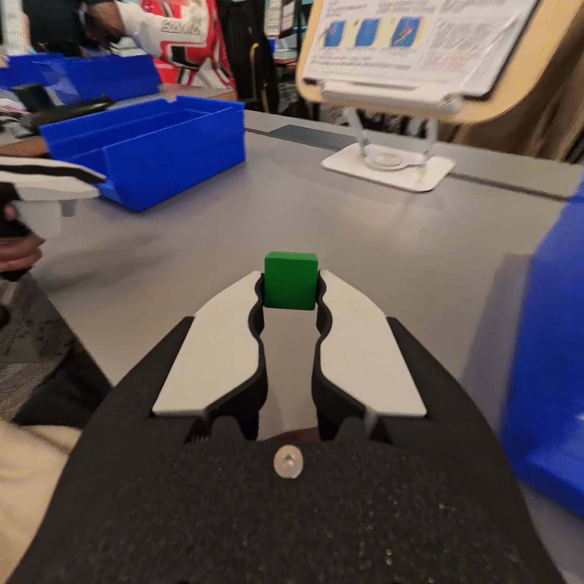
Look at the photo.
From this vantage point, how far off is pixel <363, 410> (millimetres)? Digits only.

63

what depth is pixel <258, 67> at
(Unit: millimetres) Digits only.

1288

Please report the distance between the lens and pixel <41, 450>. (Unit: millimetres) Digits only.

254

